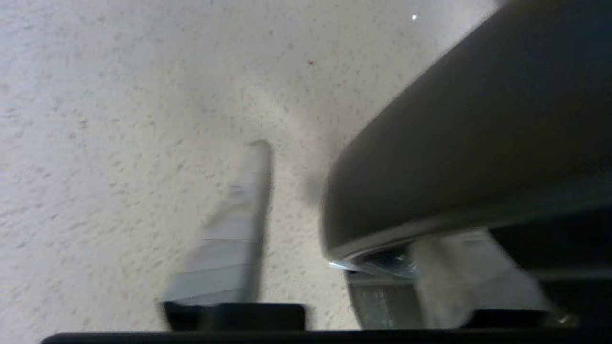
Is pixel (281,244) located more distant from the camera compared to pixel (296,28)? Yes or no?
Answer:
no
Please determine how far apart pixel (281,244) and pixel (296,28) are. Answer in m.
Answer:
0.151m
Quick sanity check: pixel (331,276) more than 0.1m out from the camera? Yes or no?
Answer:
yes
What is the Euclidean distance between pixel (101,70) and pixel (331,276) in m?
Answer:
0.171m
How far is pixel (57,274) from me, looking through this camera in m?
Answer:
0.133m
What distance separates pixel (179,180) from pixel (57,274) in m?
Answer:
0.066m
Find out if pixel (101,70) is farther than 0.3m from the camera
Yes or no?
Answer:
no
